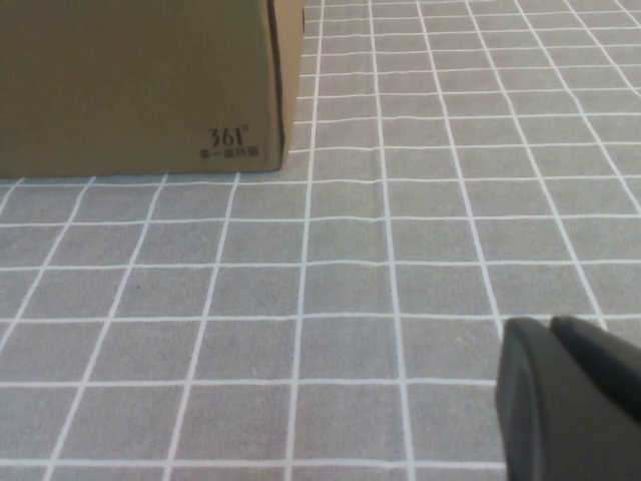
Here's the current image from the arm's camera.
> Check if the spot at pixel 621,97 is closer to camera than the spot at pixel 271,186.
no
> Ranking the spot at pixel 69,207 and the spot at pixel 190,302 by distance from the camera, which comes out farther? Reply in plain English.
Of the spot at pixel 69,207 and the spot at pixel 190,302, the one with the larger depth is the spot at pixel 69,207.
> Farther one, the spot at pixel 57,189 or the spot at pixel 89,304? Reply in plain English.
Seen from the camera, of the spot at pixel 57,189 and the spot at pixel 89,304 the further one is the spot at pixel 57,189.
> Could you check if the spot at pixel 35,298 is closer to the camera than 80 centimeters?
yes
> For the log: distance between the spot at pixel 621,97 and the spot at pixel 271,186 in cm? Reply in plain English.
The Euclidean distance from the spot at pixel 621,97 to the spot at pixel 271,186 measures 27.5 centimeters.
